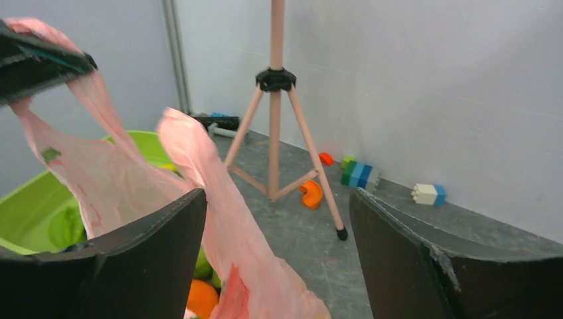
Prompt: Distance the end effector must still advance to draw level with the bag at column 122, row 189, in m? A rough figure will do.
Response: 0.05 meters

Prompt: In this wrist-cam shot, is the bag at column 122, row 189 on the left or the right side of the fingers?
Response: left

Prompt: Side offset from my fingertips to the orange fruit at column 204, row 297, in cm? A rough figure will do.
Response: 9 centimeters to the left

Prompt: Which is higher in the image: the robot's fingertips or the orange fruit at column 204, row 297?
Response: the robot's fingertips

